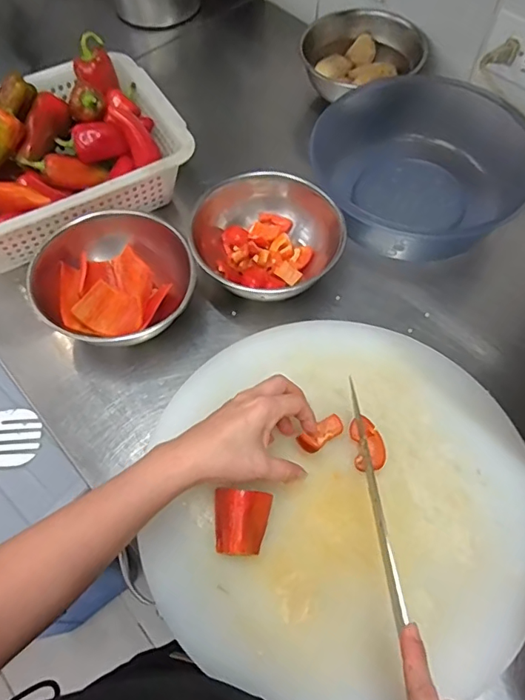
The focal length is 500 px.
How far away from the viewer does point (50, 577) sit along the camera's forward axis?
33.9cm

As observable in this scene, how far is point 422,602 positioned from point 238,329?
0.331m

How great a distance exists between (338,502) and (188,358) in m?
0.226

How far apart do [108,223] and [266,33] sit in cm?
60.0

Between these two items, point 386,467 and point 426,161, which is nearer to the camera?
point 386,467

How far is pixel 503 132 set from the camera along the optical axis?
65.0cm

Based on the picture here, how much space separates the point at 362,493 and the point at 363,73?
1.954 ft

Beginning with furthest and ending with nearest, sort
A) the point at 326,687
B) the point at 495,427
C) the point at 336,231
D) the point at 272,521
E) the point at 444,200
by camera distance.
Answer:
the point at 444,200, the point at 336,231, the point at 495,427, the point at 272,521, the point at 326,687

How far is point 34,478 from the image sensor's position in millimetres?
753

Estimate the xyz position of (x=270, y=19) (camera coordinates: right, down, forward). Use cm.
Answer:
(1.4, -59.6, 93.1)

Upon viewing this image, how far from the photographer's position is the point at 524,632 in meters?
0.410

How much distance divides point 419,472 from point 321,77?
0.565 m

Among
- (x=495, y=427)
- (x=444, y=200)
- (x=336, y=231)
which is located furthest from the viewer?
(x=444, y=200)

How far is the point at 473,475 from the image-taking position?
47.3 cm

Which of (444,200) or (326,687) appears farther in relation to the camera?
(444,200)

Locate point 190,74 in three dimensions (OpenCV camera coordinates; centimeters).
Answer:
(-13.6, -51.6, 96.0)

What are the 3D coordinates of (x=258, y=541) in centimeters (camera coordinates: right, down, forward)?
(-0.4, 16.8, 42.7)

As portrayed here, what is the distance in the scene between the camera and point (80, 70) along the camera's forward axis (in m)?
0.636

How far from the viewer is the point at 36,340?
23.44 inches

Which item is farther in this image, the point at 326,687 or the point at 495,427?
the point at 495,427

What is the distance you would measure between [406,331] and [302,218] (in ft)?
0.578

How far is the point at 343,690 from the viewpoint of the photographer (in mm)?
379

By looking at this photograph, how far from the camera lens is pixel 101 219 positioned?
0.574 meters
